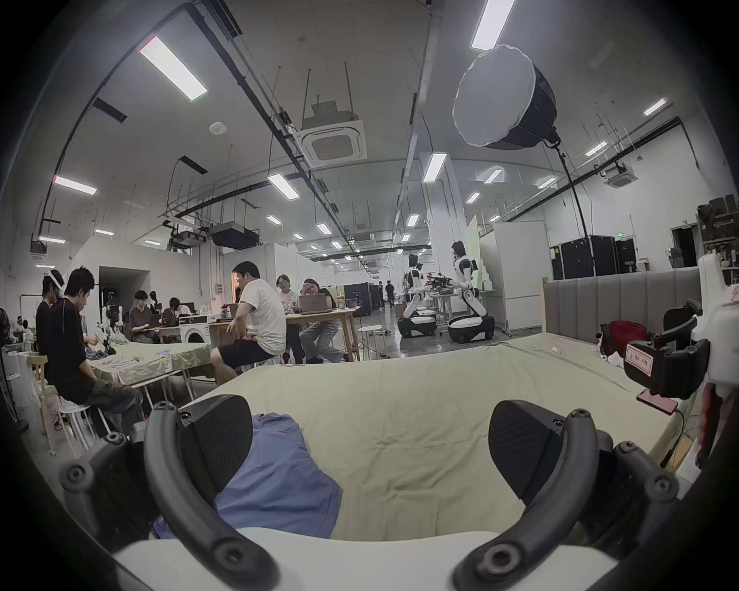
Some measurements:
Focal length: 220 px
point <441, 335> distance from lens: 3.73 m
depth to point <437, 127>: 4.42 m
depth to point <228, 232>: 5.65 m
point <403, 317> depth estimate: 4.08 m
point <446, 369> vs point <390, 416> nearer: point <390, 416>
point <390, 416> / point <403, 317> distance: 3.49 m
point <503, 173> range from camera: 6.07 m
